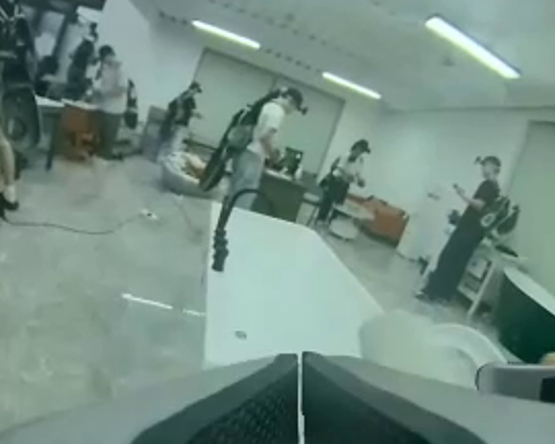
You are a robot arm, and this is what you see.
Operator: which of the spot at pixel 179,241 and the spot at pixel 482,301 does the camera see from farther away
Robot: spot at pixel 482,301
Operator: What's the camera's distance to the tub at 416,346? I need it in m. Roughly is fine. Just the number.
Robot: 0.2
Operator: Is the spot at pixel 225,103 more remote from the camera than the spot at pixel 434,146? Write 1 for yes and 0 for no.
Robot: 1
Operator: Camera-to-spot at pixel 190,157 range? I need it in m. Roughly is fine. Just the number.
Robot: 4.4
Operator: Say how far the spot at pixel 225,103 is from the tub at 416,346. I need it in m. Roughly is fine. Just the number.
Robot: 5.9
